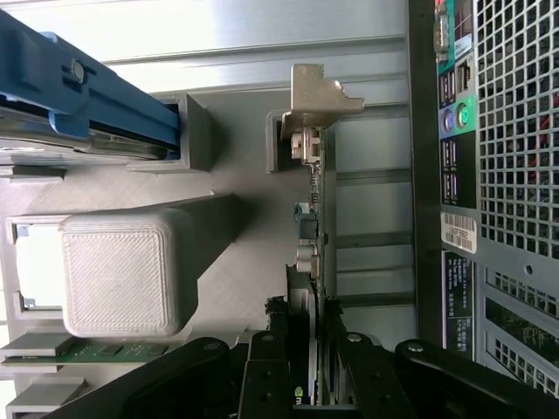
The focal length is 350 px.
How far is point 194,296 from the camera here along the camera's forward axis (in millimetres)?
89

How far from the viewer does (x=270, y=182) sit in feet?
0.702

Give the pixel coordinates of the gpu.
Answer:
(316, 219)

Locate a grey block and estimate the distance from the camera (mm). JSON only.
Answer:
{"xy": [114, 271], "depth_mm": 76}

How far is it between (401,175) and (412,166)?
0.049ft

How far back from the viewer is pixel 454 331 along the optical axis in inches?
8.09

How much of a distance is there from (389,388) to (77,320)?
7.3 cm

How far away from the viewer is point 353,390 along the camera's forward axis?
0.079 metres

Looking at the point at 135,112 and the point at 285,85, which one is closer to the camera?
the point at 135,112

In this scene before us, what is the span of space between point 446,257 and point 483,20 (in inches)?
4.83

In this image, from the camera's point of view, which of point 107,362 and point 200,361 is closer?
point 200,361

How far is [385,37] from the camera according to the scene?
205 mm

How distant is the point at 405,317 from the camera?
22.2 centimetres

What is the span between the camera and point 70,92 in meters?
0.085

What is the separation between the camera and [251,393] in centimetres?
7.5

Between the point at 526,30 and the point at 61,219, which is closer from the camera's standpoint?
the point at 526,30

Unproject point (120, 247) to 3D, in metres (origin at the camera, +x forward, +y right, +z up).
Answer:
(0.076, -0.035, -0.008)

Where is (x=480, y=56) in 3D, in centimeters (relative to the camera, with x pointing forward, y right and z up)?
(14.8, 8.8, 6.9)

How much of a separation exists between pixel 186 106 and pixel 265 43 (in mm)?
74
